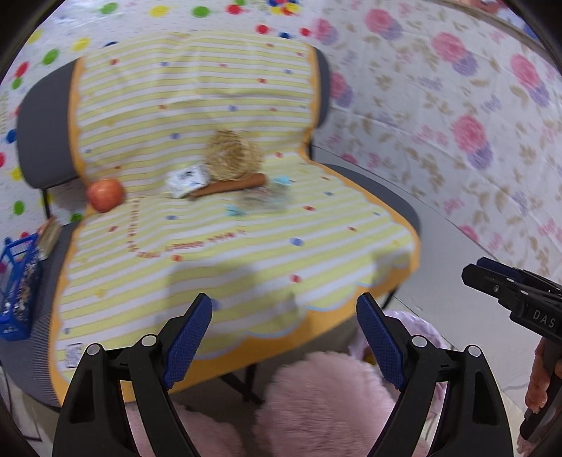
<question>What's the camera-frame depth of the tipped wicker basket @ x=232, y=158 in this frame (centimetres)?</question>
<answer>35.5</answer>
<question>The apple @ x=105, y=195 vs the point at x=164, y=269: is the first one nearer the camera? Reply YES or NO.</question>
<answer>NO.</answer>
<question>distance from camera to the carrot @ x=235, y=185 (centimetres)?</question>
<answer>36.7</answer>
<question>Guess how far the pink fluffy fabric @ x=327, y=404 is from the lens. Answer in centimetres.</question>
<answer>14.1</answer>
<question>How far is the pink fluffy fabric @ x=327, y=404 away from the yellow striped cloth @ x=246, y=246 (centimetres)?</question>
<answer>19.5</answer>
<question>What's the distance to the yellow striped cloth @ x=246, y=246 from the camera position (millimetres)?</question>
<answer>260</answer>
